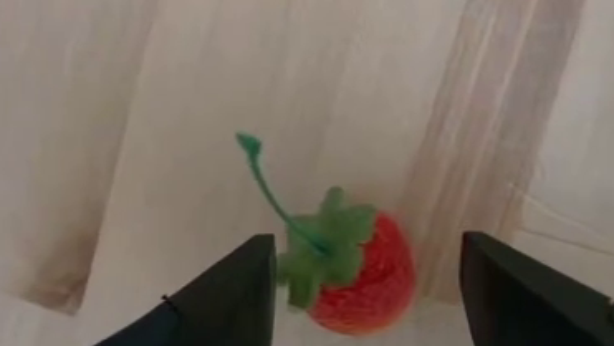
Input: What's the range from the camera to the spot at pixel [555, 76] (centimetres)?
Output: roughly 11.5 centimetres
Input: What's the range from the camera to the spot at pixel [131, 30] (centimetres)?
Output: roughly 12.8 centimetres
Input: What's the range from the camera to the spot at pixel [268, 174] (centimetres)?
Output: roughly 12.5 centimetres
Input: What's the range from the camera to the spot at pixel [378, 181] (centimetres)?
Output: roughly 12.1 centimetres
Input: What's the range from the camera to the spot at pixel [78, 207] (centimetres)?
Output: roughly 13.2 centimetres
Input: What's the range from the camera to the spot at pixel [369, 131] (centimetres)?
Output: roughly 12.1 centimetres
